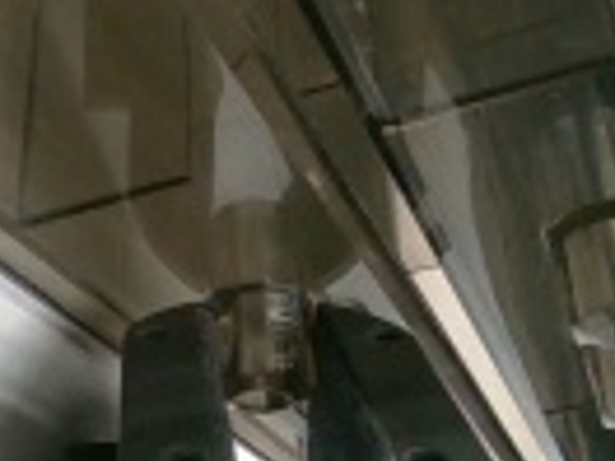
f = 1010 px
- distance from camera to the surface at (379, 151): 7.4 cm
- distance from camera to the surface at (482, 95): 6.9 cm
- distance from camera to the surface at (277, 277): 8.9 cm
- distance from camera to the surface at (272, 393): 9.0 cm
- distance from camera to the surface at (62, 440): 8.9 cm
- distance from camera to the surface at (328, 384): 9.3 cm
